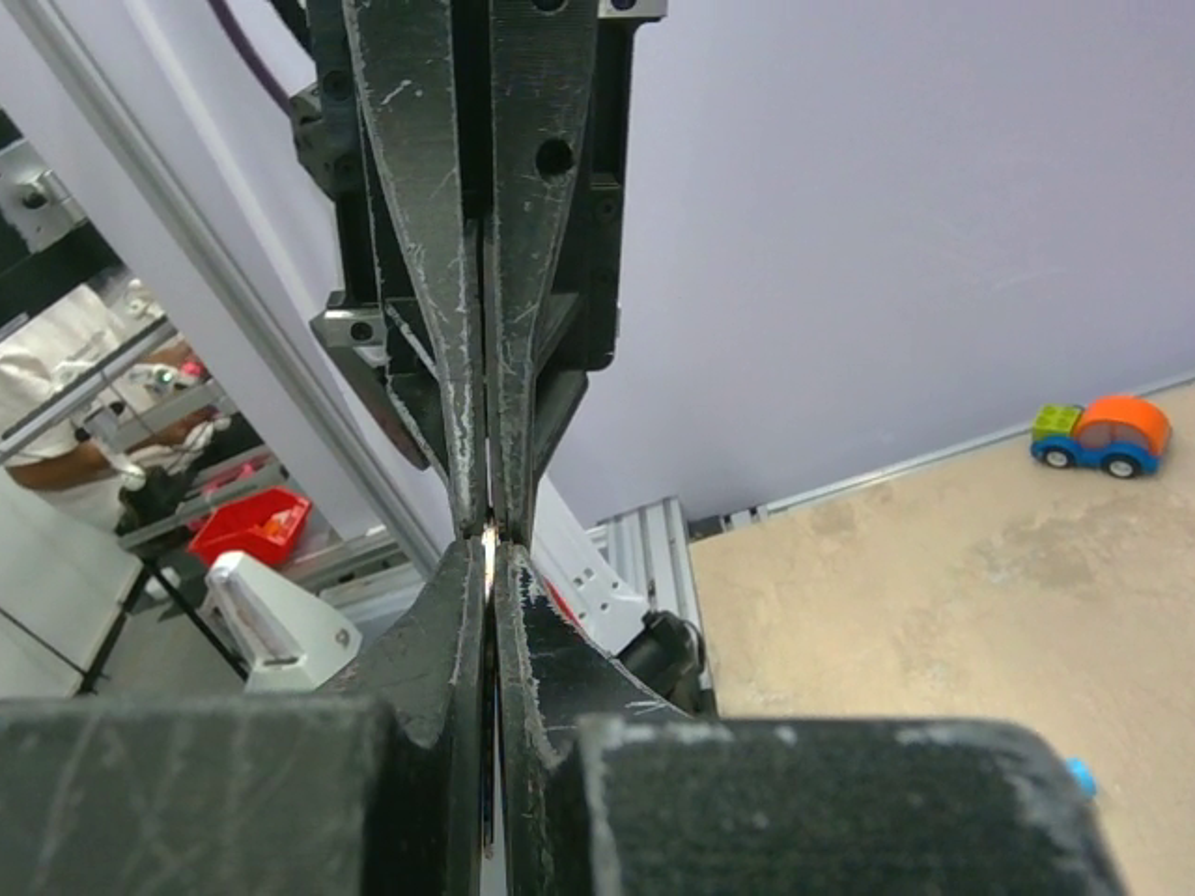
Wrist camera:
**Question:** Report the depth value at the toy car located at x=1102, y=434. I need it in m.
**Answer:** 0.697 m.

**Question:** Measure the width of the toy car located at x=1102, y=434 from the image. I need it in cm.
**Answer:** 6.3 cm.

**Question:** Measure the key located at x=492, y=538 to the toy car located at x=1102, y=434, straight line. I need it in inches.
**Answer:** 30.1 in.

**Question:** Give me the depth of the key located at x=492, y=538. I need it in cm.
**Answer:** 14.5 cm.

